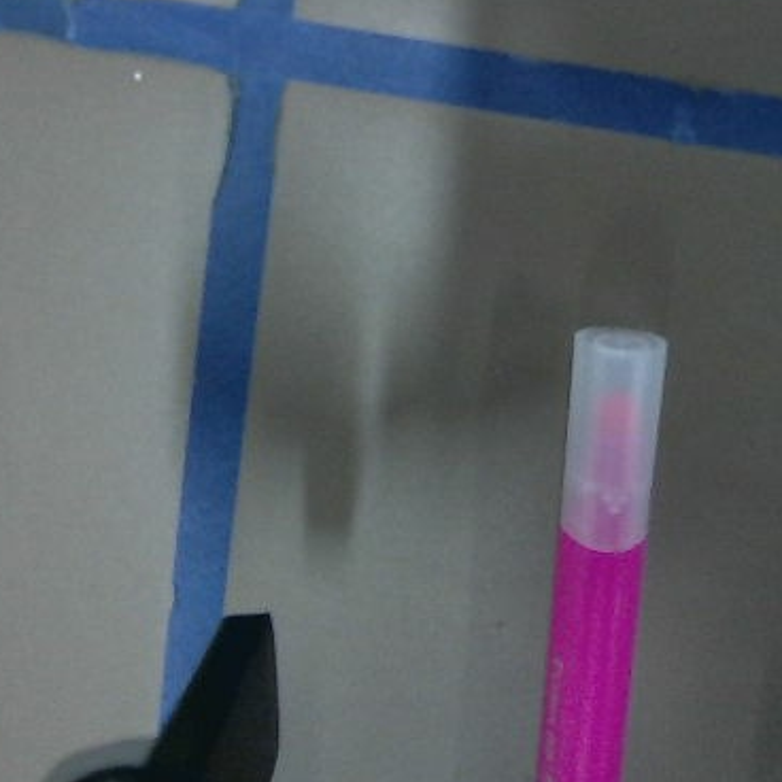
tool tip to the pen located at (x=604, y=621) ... 0.9 in.
